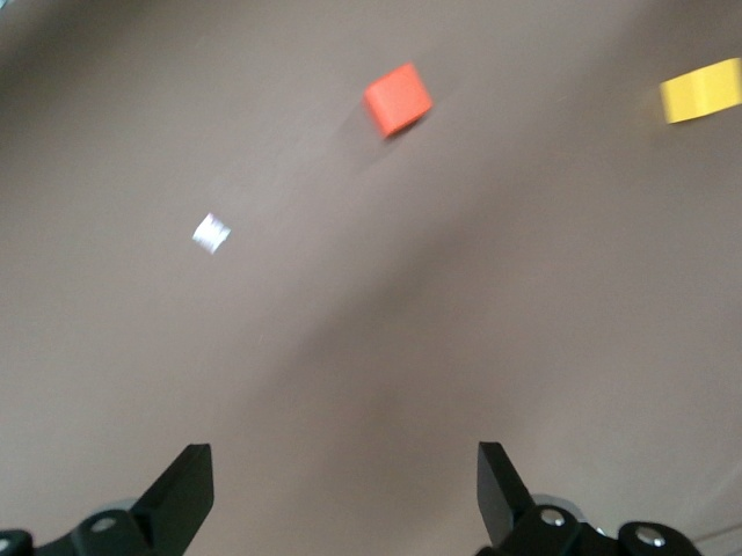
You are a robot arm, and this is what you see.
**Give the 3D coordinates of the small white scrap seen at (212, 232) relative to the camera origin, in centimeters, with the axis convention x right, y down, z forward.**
(-17.8, -5.6, 49.4)

